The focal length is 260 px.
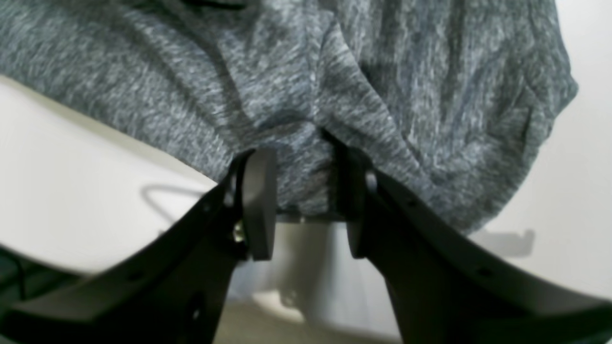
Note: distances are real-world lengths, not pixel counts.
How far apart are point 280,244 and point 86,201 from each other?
83mm

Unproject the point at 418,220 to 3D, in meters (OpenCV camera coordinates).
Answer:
(0.029, 0.013, 0.069)

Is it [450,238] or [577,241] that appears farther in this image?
[577,241]

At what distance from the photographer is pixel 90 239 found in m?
0.112

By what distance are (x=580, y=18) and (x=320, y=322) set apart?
0.540ft

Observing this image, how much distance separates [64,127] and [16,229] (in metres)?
0.052

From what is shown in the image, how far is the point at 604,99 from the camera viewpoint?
106 millimetres

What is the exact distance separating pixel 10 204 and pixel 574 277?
259 mm

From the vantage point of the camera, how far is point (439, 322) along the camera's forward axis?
0.200 feet

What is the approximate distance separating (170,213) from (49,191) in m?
0.050

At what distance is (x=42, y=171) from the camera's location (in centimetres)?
10.5

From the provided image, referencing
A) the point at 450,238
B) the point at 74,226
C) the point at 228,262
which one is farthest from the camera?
the point at 74,226

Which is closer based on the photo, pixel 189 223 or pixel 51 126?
pixel 189 223

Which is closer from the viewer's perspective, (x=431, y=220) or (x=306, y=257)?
(x=431, y=220)

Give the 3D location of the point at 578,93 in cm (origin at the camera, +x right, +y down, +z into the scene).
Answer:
(11.1, -3.2, 10.5)

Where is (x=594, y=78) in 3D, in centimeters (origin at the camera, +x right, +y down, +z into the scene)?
(11.6, -3.8, 10.4)

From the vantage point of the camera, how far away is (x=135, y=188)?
0.109 m

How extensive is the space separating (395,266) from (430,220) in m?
0.018

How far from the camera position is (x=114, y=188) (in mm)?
109

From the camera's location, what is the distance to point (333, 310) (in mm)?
122

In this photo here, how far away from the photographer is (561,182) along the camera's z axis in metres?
0.114

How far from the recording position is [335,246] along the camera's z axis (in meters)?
0.115

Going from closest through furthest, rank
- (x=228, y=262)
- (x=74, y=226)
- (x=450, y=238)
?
(x=450, y=238) < (x=228, y=262) < (x=74, y=226)
